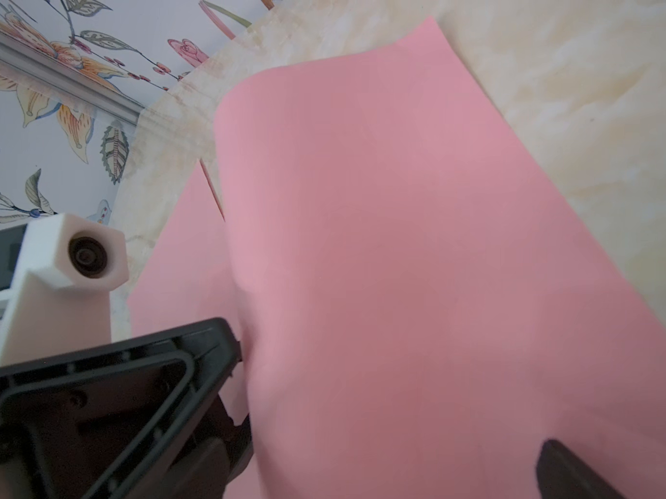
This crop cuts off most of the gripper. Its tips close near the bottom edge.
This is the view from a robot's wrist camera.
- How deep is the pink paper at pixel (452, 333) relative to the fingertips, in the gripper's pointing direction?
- 1.3 inches
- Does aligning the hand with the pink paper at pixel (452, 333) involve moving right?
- yes
